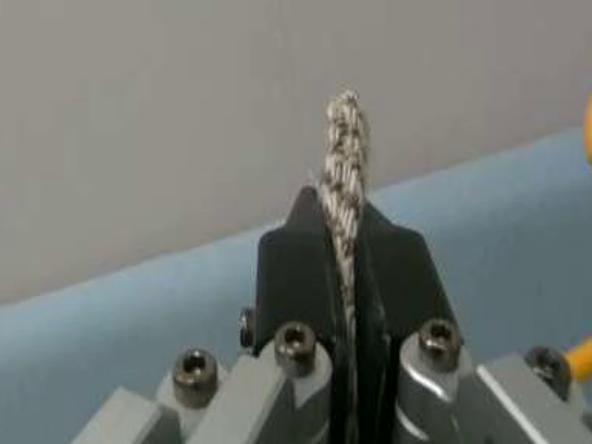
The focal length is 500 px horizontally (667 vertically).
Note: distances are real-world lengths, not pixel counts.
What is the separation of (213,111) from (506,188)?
37.7 centimetres

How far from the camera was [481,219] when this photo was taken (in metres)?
0.596

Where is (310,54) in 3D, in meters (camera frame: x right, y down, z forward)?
(0.019, -0.168, 0.673)

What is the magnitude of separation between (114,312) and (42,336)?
84mm

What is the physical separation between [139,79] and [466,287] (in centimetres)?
45.2

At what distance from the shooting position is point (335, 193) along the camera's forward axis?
0.134 m

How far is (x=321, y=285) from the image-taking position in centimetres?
10.6

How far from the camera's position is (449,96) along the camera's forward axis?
703 millimetres

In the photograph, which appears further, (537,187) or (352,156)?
(537,187)

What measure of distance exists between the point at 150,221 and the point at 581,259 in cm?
54.7

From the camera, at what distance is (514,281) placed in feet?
1.974

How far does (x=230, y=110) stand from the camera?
670 mm

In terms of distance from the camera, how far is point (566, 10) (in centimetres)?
69.7

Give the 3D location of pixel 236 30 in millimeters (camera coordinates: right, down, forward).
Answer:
(-78, -188, 651)

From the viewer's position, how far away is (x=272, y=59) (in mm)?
667

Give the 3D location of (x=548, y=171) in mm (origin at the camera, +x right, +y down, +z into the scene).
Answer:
(306, -46, 613)

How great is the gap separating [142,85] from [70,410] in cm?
31.2

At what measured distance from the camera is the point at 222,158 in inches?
26.82

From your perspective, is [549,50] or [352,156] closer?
[352,156]

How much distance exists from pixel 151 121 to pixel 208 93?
8.0 cm
